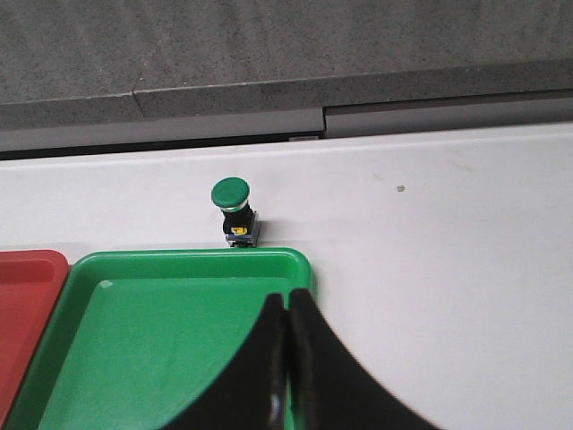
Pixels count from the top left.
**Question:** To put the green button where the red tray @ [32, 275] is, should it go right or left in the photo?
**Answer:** left

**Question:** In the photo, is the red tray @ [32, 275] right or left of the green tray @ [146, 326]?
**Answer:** left

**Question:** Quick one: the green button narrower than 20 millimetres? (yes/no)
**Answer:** no

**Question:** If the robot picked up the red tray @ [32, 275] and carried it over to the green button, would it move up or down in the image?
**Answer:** up

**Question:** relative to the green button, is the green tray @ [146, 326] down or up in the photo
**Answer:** down

